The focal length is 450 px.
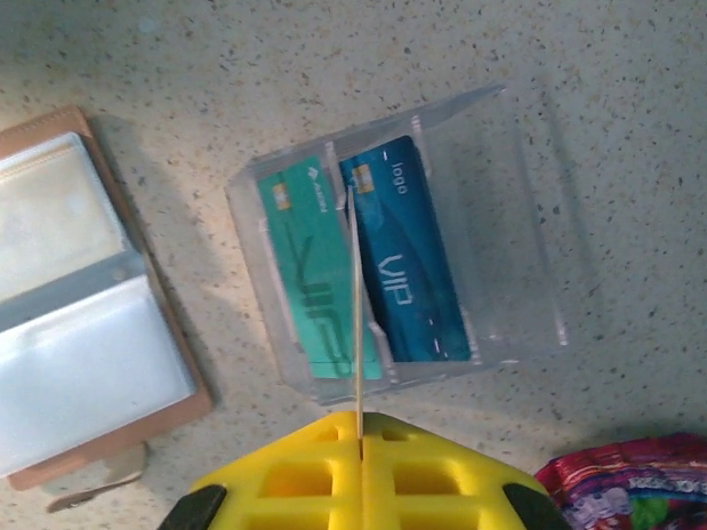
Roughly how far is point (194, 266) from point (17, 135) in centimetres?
9.8

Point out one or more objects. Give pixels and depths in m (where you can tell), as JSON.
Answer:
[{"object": "clear case", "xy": [515, 219]}, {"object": "green card", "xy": [313, 275], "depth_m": 0.191}, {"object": "pink pouch", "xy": [627, 488], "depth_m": 0.206}, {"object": "blue card", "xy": [406, 265], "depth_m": 0.180}]

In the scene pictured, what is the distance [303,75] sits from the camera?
216 mm

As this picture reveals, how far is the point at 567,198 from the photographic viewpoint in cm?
22.9

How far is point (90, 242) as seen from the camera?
0.204 meters

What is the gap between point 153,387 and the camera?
0.208 meters

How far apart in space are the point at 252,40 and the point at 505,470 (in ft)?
0.702

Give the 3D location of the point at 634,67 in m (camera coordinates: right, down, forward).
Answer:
(0.144, -0.101, 0.226)

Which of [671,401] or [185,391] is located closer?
[185,391]

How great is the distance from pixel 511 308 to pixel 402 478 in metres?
0.178

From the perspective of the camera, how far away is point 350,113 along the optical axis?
0.219 meters

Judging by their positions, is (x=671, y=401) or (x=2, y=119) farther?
(x=671, y=401)

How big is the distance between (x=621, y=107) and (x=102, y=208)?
25.9 cm

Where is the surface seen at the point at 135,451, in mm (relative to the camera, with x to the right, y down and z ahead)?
(-110, 94, 223)

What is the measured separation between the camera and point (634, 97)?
0.746 ft

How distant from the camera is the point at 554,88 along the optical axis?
225 millimetres

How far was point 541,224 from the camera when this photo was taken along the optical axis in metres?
0.229
